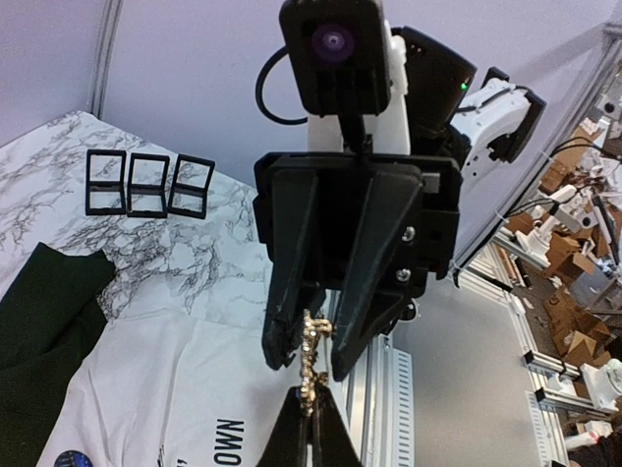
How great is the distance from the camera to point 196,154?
0.755 metres

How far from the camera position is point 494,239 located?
112.5cm

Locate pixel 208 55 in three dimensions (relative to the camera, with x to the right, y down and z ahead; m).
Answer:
(-0.217, -0.377, 0.621)

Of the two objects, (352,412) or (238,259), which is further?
(238,259)

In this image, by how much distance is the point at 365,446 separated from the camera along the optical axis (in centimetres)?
6.3

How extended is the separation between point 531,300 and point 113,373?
3453 mm

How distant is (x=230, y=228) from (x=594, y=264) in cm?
461.4

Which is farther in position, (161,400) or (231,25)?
(231,25)

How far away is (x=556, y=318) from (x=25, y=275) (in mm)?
3551

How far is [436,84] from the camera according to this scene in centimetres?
18.1

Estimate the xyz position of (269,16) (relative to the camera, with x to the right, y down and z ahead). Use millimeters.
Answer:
(-81, -428, 563)

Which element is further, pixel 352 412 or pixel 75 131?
pixel 75 131

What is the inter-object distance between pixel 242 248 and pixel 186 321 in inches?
7.10

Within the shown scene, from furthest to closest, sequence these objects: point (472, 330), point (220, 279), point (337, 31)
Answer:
point (472, 330), point (220, 279), point (337, 31)

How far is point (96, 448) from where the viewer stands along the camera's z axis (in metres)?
0.222

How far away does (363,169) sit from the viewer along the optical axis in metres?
0.140

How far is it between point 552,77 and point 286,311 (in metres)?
0.751

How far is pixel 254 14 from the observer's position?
0.564 m

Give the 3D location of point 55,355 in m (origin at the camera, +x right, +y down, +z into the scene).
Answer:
(-0.263, 0.127, 0.261)

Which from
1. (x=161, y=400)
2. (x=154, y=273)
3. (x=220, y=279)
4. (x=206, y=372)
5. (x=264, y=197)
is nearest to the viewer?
(x=264, y=197)

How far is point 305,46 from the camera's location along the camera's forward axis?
11.1cm

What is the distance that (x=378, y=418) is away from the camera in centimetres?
42.2

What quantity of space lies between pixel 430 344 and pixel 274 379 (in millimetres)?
334
